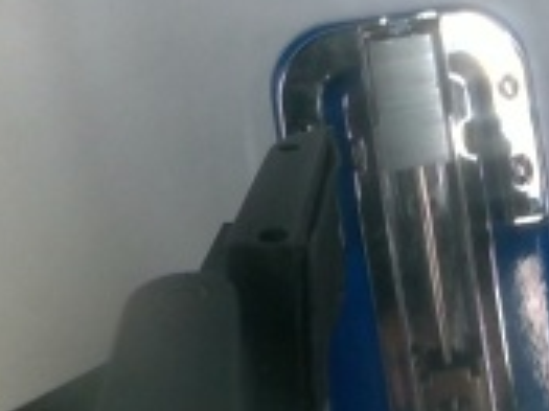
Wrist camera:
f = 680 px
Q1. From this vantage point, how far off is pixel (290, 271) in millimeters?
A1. approximately 75 mm

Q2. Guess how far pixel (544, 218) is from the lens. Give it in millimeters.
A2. approximately 138 mm

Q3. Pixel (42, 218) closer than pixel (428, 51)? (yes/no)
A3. no

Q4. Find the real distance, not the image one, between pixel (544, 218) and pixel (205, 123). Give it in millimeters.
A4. approximately 79 mm

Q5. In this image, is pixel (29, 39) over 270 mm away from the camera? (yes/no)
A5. no

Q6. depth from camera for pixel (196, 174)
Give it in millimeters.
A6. approximately 163 mm

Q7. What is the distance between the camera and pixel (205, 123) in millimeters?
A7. approximately 162 mm

